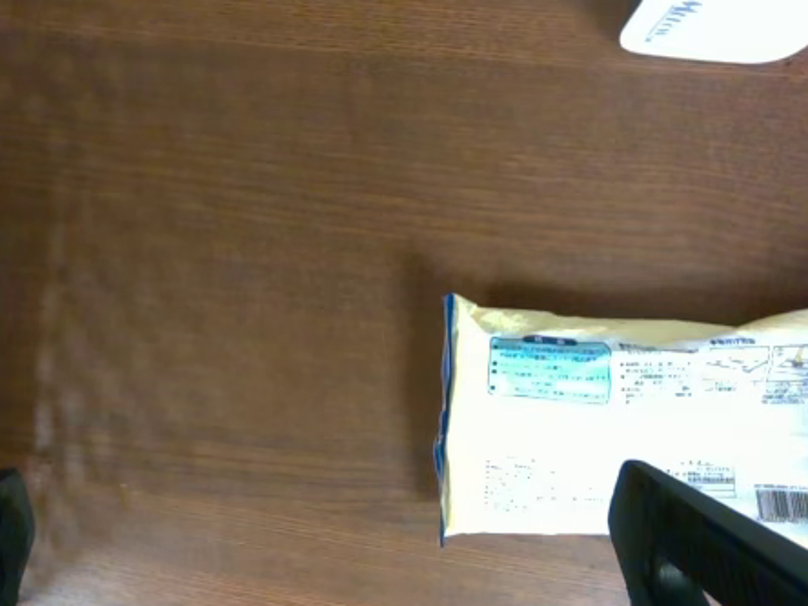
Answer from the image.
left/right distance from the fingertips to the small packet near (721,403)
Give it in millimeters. For the small packet near (721,403): 203 millimeters right.
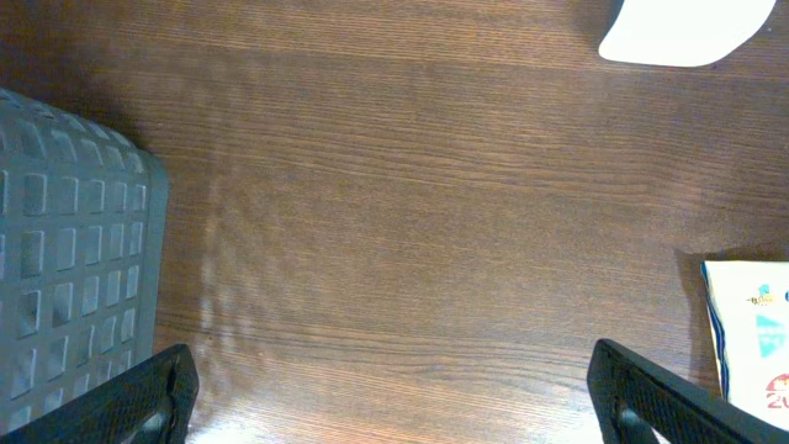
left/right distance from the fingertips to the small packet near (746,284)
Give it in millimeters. For the small packet near (746,284): 262 millimeters right.
